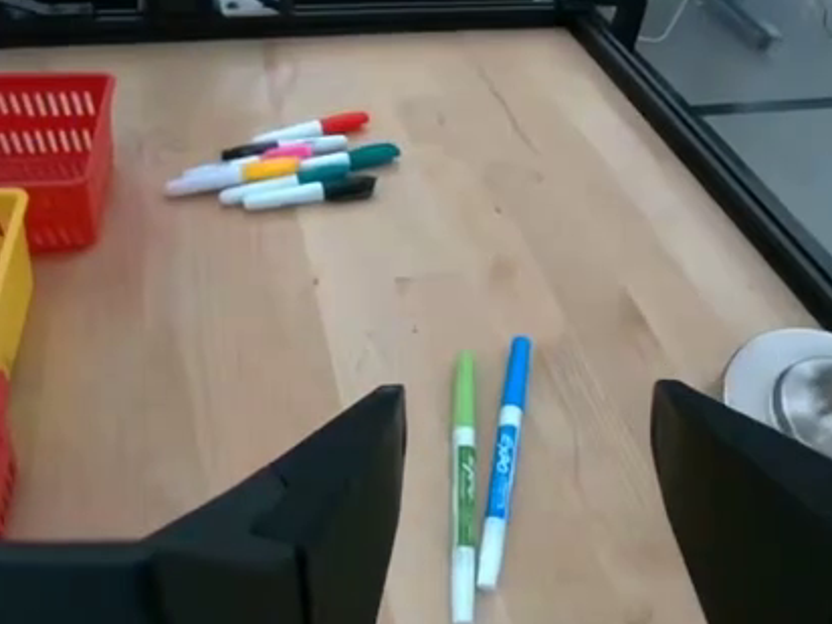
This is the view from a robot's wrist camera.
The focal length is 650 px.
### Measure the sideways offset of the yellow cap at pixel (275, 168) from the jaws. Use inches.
left: 5.2

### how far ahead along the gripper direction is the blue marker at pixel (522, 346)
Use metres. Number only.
0.219

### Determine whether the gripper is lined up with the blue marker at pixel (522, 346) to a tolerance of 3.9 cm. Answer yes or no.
no

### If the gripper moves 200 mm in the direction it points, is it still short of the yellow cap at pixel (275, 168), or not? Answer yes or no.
yes

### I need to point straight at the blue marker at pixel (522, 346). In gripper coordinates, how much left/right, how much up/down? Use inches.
right: 0.8, then down: 3.6

